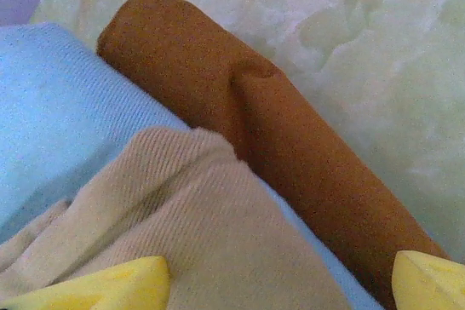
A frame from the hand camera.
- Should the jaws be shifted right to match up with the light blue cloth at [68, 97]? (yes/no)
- no
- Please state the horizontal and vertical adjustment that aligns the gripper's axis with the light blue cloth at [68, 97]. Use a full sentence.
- In the end effector's frame, pointing the fingers straight at the light blue cloth at [68, 97] calls for a shift of 7.7 centimeters to the left and 3.6 centimeters up.
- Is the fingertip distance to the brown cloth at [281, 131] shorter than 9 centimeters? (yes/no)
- yes
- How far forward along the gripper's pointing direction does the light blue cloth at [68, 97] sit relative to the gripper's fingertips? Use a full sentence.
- For the fingertips to be even with the light blue cloth at [68, 97], the arm must advance 4.6 centimeters.
